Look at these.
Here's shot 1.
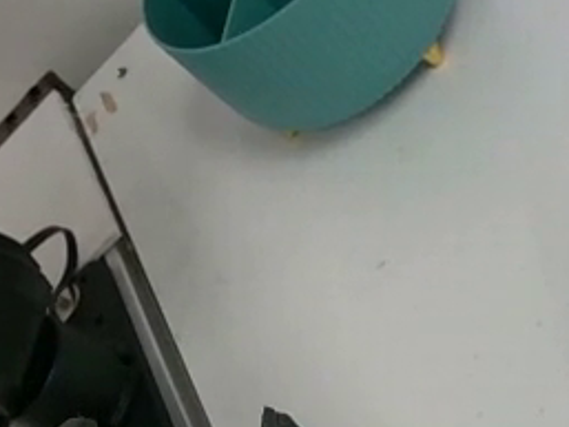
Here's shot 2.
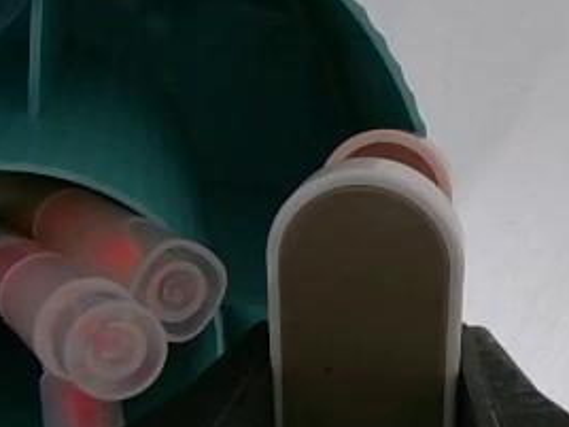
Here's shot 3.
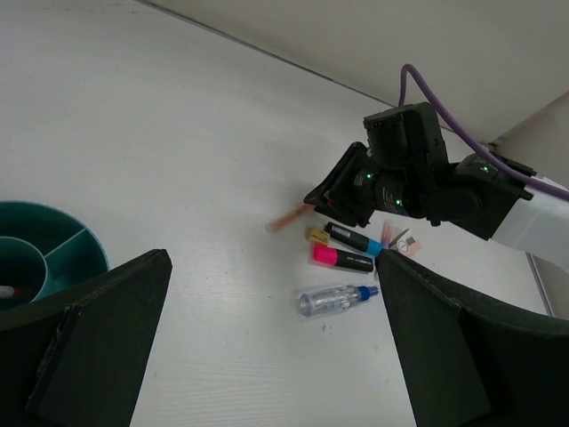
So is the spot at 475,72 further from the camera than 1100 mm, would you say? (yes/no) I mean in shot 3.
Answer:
No
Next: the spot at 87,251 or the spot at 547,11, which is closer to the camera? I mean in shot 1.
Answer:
The spot at 547,11
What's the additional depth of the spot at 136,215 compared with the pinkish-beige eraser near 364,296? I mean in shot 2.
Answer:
37 mm
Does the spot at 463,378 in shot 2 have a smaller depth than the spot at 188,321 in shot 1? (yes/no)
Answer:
Yes
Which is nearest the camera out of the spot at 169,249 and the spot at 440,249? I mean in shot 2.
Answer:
The spot at 440,249
